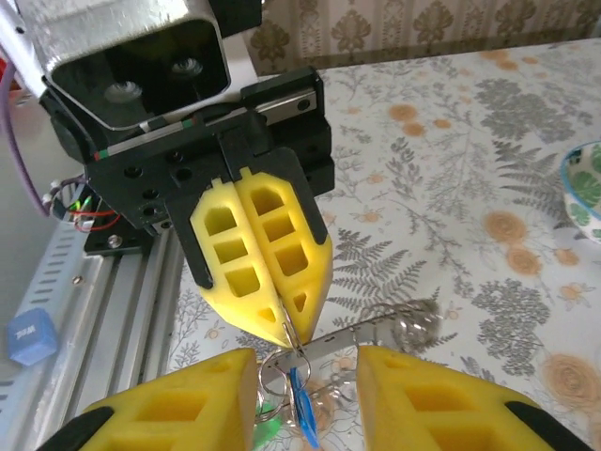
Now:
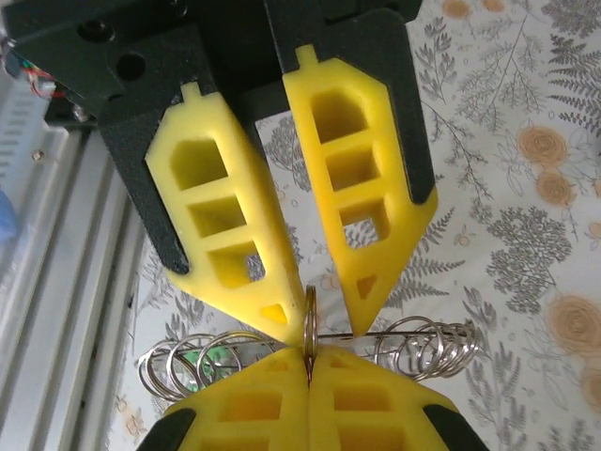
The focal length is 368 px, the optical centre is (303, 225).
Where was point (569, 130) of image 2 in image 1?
[524, 211]
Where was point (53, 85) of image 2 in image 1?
[91, 221]
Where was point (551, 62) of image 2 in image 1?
[497, 161]
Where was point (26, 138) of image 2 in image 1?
[68, 267]
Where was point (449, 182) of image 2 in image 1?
[431, 266]
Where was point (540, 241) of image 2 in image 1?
[520, 307]
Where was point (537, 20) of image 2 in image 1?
[479, 131]
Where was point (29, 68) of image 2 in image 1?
[74, 209]
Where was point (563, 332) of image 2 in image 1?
[561, 389]
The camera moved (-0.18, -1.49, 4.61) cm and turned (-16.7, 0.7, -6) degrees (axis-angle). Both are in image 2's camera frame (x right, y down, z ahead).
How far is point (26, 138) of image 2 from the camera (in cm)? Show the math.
In image 1: (68, 267)
Lens distortion: small
Corrected for the turn = (68, 267) rotated by (16.7, -0.7, 6) degrees = (59, 133)
Parallax in x = 59 − 26 = 33 px
Pixels from centre = 59 − 303 = -244 px
Depth = (focal length × move right − pixels from centre × move ahead) / parallax = (368 × (-0.18) − (-244) × 4.61) / 33 = (-66.24 − (-1124.84)) / 33 = 1058.6 / 33 = 32.1 cm
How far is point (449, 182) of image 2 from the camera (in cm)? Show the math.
In image 1: (431, 266)
Lens distortion: small
Corrected for the turn = (431, 266) rotated by (16.7, -0.7, 6) degrees = (427, 171)
Parallax in x = 427 − 449 = -22 px
Pixels from centre = 427 − 303 = 124 px
Depth = (focal length × move right − pixels from centre × move ahead) / parallax = (368 × (-0.18) − 124 × 4.61) / (-22) = (-66.24 − 571.64) / (-22) = -637.88 / (-22) = 29.0 cm
